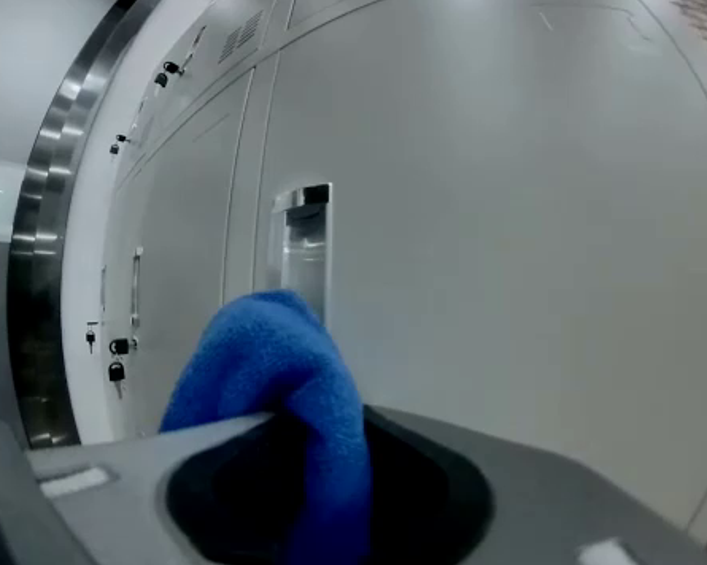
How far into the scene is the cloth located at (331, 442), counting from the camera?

The camera is separated from the cloth located at (331, 442) by 76 mm.

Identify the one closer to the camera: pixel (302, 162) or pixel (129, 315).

The nearer to the camera, of pixel (302, 162) and pixel (129, 315), is pixel (302, 162).

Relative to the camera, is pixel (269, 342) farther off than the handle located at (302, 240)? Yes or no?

No.

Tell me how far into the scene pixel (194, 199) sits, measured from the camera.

Measured from the camera, pixel (194, 199) is 186 mm away.

